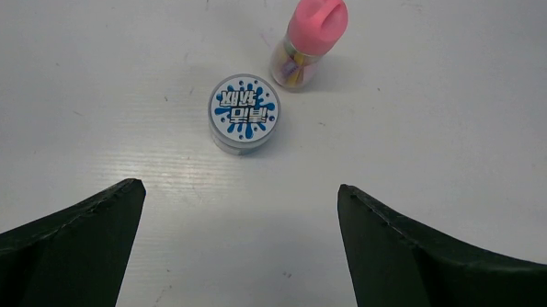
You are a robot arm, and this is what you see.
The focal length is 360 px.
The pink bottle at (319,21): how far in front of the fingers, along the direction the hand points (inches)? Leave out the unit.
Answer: 6.2
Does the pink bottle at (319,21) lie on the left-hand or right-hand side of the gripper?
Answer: right
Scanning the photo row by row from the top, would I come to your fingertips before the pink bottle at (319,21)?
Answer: no
